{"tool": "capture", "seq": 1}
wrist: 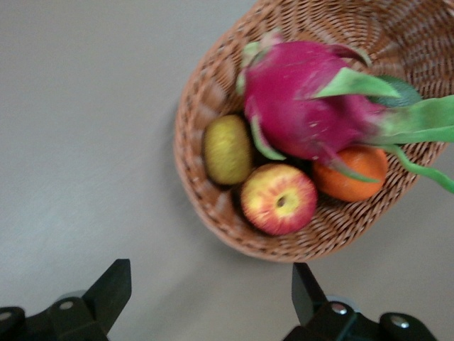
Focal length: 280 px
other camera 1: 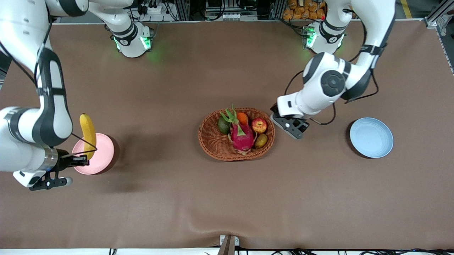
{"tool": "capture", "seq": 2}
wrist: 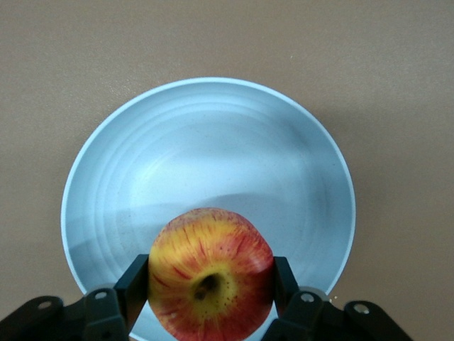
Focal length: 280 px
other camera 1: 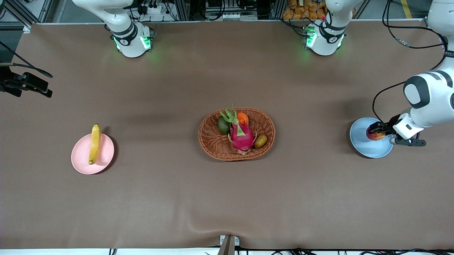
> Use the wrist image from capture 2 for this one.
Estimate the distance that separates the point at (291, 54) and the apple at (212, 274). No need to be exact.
16 cm.
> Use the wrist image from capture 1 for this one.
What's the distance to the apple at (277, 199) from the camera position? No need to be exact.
26 cm.
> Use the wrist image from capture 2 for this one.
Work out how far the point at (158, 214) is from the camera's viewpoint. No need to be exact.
21 cm.
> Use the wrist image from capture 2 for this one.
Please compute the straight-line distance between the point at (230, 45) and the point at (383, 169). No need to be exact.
15 cm.
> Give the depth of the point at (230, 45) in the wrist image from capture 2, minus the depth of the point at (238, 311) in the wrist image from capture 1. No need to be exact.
-15 cm.
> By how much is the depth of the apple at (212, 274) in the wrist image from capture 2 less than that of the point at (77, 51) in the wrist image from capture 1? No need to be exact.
15 cm.
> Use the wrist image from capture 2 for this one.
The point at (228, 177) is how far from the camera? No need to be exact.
20 cm.
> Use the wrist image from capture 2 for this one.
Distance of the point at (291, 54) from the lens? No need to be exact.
20 cm.
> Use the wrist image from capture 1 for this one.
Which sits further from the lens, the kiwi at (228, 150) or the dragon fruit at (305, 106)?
The kiwi.
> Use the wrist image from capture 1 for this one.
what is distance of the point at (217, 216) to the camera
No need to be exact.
26 cm.
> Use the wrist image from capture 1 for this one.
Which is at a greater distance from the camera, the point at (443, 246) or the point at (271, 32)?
The point at (443, 246).
